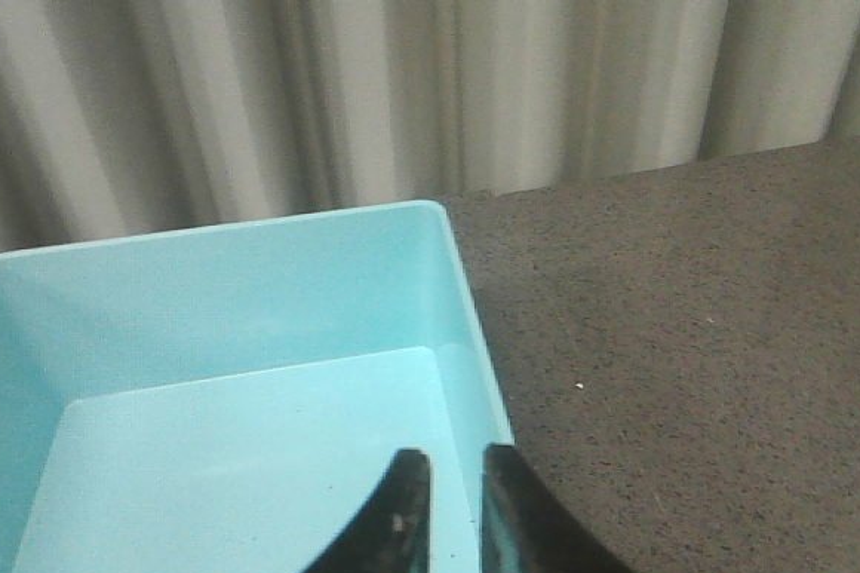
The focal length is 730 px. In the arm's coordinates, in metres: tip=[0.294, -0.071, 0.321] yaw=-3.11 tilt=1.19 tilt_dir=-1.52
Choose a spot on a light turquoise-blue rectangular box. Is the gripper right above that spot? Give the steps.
Light turquoise-blue rectangular box: at (199, 397)
Where the gripper would land: (449, 534)
Gap right in the picture: about -0.142 m
Gap up in the picture: about 0.218 m
Picture right, in the arm's axes = (cos(yaw), sin(yaw)) = (cos(-3.11), sin(-3.11)) = (-1.000, -0.032)
Picture up, in the arm's axes = (-sin(yaw), cos(yaw)) = (0.032, -1.000)
Move = gap right * picture right + gap up * picture up = -0.142 * (-1.000, -0.032) + 0.218 * (0.032, -1.000) = (0.149, -0.213) m
Target = tip + move = (0.294, -0.071) + (0.149, -0.213) = (0.443, -0.284) m
Length of the move = sqrt(0.149^2 + (-0.213)^2) = 0.260 m
Lined up (within 0.02 m)? 0.260 >= 0.02, so no
